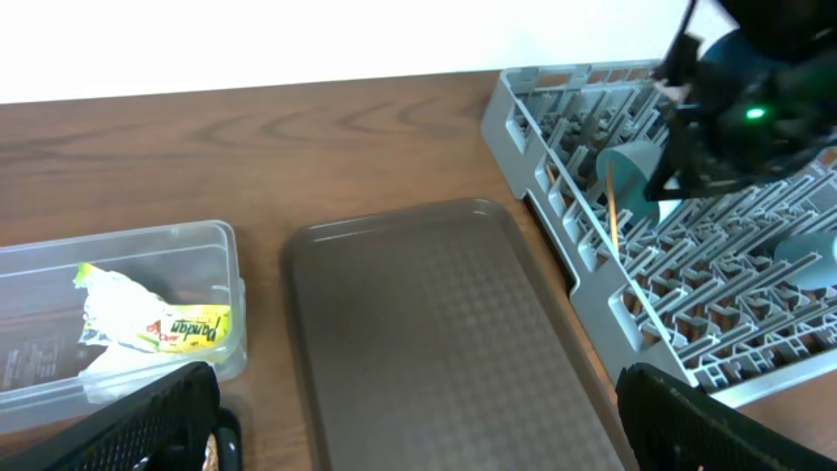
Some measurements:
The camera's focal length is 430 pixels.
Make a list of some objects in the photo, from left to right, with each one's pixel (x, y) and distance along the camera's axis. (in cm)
1. clear plastic container: [41, 309], 41.8 cm
2. yellow white snack wrapper: [118, 309], 37.8 cm
3. dark brown tray: [432, 336], 46.7 cm
4. gray dish rack: [700, 296], 51.1 cm

